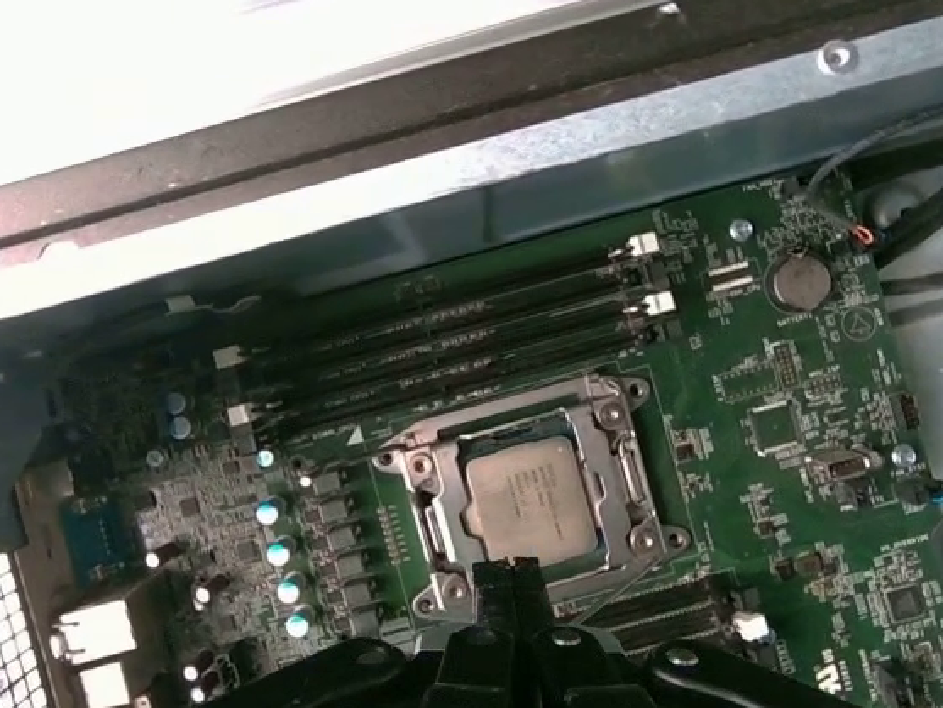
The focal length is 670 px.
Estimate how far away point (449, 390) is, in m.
0.242
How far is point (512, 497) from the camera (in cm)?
23.5
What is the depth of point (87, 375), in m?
0.246
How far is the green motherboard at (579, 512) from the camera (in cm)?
24.5
